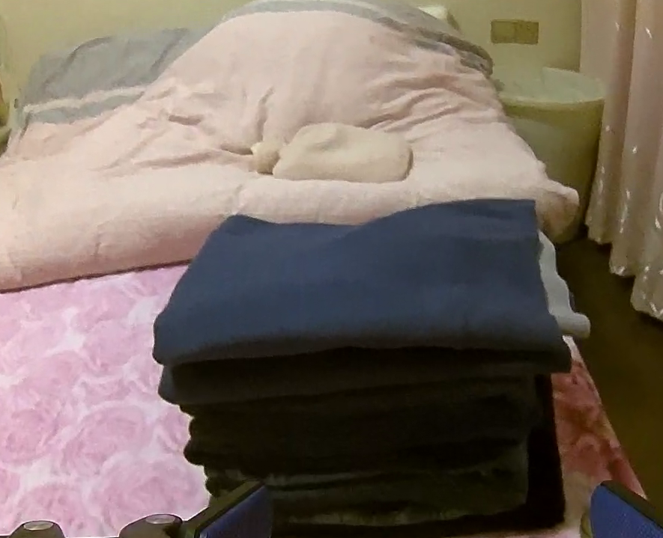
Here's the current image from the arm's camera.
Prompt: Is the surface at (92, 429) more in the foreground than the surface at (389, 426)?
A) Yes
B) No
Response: B

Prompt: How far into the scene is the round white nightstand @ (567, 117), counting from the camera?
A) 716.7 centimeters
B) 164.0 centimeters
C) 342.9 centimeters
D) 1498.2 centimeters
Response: B

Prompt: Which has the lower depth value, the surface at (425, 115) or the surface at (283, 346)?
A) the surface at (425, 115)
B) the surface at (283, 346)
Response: B

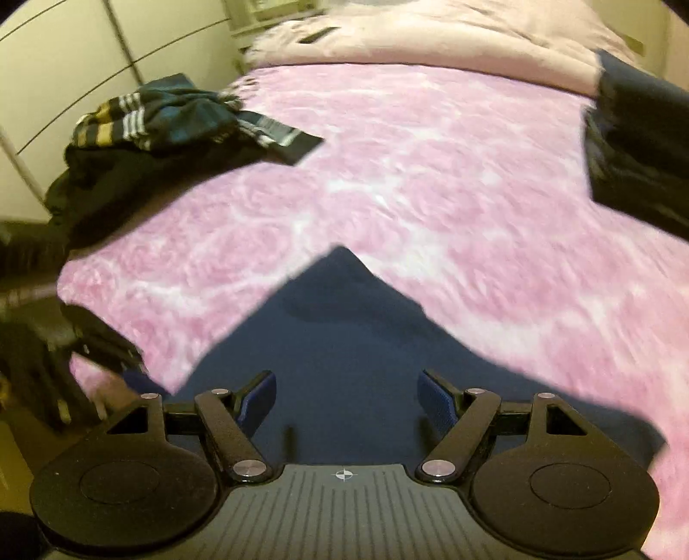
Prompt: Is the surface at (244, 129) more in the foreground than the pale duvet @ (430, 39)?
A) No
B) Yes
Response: B

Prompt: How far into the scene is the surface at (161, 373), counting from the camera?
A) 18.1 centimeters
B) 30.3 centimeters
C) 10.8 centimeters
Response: B

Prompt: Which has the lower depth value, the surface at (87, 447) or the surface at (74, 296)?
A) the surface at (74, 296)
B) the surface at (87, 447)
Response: B

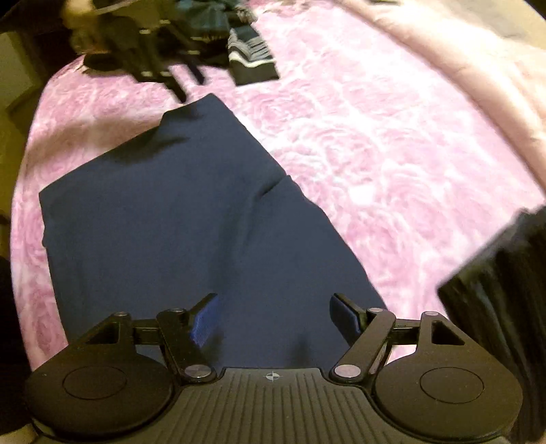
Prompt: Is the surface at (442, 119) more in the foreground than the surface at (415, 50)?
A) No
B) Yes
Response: B

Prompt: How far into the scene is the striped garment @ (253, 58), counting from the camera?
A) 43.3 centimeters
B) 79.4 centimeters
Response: A

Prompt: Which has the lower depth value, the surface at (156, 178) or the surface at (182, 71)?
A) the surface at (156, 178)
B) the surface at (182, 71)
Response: A

